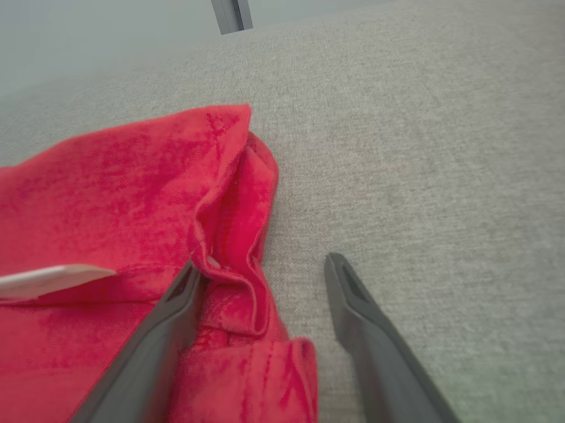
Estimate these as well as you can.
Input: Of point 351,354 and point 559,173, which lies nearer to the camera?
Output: Point 351,354, it seems.
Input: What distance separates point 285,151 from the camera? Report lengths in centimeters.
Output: About 13.7 centimeters.
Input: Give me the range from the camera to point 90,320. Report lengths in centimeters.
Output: 9.3 centimeters from the camera.
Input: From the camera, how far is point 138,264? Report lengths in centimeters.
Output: Around 10.0 centimeters.
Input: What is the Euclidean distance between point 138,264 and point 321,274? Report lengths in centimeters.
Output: Roughly 6.5 centimeters.
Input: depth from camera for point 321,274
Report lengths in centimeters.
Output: About 9.5 centimeters.
